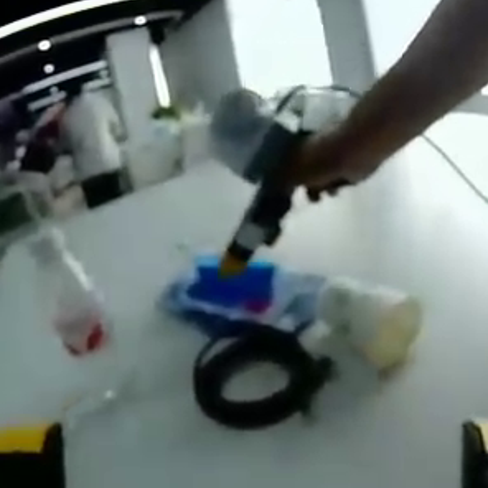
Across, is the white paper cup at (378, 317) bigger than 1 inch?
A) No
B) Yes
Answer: B)
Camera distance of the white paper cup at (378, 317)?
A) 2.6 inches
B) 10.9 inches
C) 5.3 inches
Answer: B)
